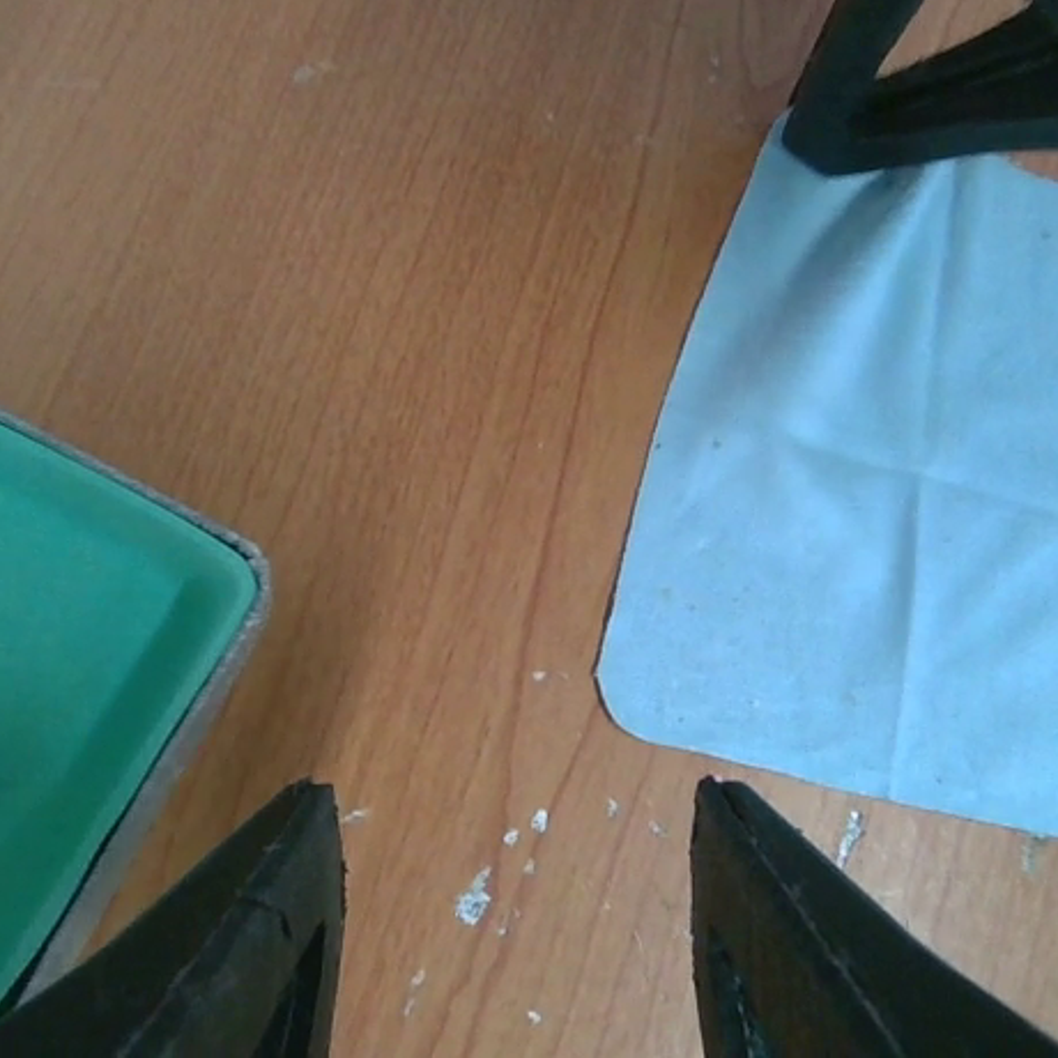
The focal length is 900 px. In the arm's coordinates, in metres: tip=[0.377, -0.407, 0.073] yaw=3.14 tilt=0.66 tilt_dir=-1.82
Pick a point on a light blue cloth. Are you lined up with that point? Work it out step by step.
Light blue cloth: at (937, 553)
Spot straight below the gripper: (452, 787)
Gap right in the image ≈ 0.093 m
Gap up in the image ≈ 0.041 m
Image right, in the arm's axes = (cos(yaw), sin(yaw)) = (cos(3.14), sin(3.14)) = (-1.000, 0.002)
Image up, in the arm's axes = (-sin(yaw), cos(yaw)) = (-0.002, -1.000)
Move = gap right × image right + gap up × image up = 0.093 × (-1.000, 0.002) + 0.041 × (-0.002, -1.000) = (-0.093, -0.041) m
Target = tip + move = (0.377, -0.407) + (-0.093, -0.041) = (0.284, -0.448) m
Length of the move = √((-0.093)² + (-0.041)²) = 0.102 m
Lined up (within 0.02 m)? 0.102 ≥ 0.02, so no
